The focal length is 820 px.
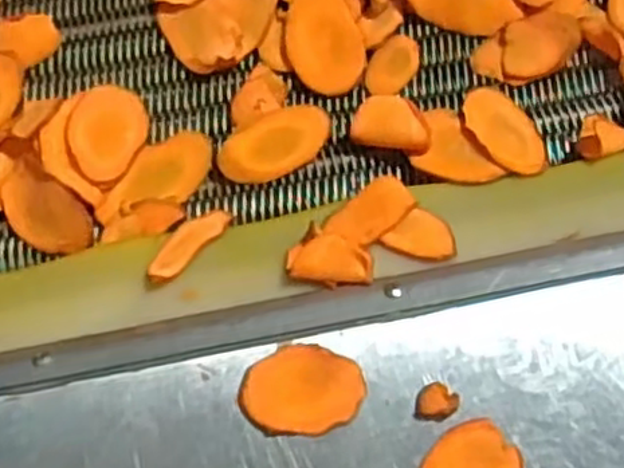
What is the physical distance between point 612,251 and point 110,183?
27.0cm

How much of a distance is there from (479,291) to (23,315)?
8.70 inches

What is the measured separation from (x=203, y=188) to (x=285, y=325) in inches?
4.56

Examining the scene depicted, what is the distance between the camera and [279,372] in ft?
1.23

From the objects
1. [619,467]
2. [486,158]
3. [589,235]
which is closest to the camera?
[619,467]

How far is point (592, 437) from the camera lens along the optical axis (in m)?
0.35

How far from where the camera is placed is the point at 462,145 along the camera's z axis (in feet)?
1.47

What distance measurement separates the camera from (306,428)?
367 mm

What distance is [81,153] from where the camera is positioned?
0.47 m

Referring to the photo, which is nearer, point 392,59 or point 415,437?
point 415,437

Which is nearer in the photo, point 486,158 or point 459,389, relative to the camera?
point 459,389

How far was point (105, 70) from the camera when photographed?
500mm

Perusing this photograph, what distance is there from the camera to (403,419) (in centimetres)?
36.4

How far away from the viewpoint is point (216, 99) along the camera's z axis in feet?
1.60

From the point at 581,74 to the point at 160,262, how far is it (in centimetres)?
26.0

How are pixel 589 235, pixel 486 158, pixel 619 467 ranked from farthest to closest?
1. pixel 486 158
2. pixel 589 235
3. pixel 619 467

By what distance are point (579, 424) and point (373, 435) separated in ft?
0.29

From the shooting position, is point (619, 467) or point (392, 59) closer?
point (619, 467)

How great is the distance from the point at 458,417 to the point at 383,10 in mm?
247

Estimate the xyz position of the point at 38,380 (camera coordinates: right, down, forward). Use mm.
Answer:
(-121, 65, 396)

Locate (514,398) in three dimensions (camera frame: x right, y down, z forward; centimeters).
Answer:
(8.9, 7.2, 36.0)

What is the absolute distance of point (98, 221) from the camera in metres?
0.46

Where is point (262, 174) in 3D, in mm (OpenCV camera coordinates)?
(-27, -33, 457)
